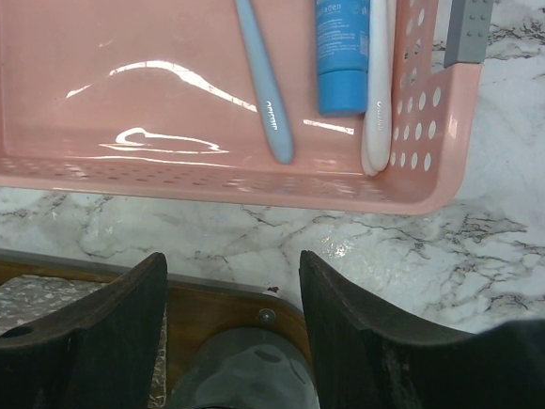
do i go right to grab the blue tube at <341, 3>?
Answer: yes
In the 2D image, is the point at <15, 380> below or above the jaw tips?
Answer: below
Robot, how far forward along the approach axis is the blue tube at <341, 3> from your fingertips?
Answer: 13.7cm
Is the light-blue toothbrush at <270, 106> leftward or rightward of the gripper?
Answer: right
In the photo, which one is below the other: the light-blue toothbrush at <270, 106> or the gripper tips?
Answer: the gripper tips
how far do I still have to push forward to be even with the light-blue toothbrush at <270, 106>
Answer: 11.7cm
